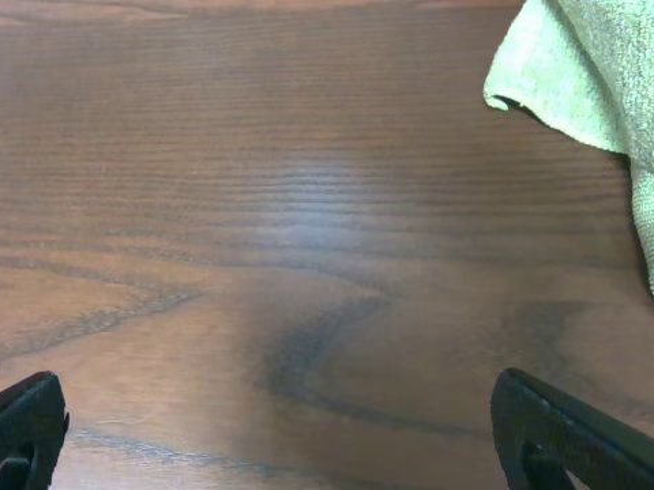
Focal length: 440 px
Give the up/down error between the gripper's forward axis and the green cloth at 604,60, measured in the wrist camera view.
The green cloth at 604,60 is 65 mm up.

Which side would I find the green cloth at 604,60 on relative to my fingers, left or right?
Right!

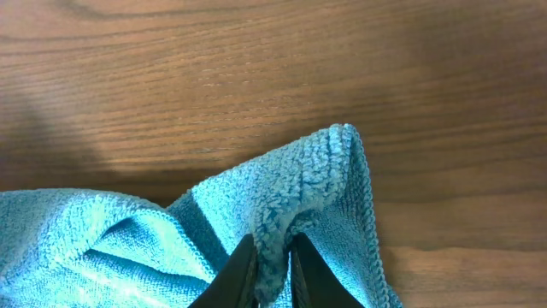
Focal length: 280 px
Which side would I find the cloth at 101,251 on relative to my fingers, left or right?
Left!

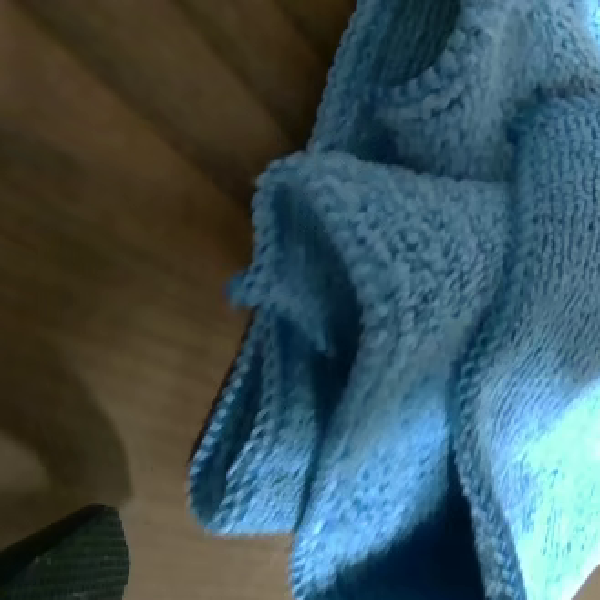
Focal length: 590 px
Which side would I find the cloth at 502,283 on relative to my fingers, left or right?
Right!

